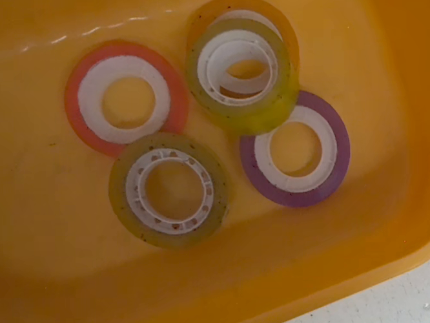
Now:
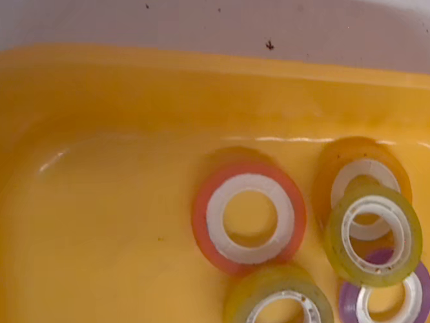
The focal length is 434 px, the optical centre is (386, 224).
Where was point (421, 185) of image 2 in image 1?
[304, 23]
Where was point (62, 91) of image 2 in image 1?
out of view
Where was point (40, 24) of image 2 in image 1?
out of view
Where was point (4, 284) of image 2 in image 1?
out of view
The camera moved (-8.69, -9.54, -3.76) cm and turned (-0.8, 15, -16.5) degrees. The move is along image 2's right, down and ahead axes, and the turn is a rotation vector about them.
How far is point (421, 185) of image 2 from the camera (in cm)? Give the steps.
Match in image 1: (304, 23)
Lens distortion: small, but non-square pixels can throw off triangulation
Estimated depth ≈ 25.1 cm
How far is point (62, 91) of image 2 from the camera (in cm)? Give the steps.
Match in image 1: out of view, so can't triangulate
Estimated depth ≈ 14.6 cm
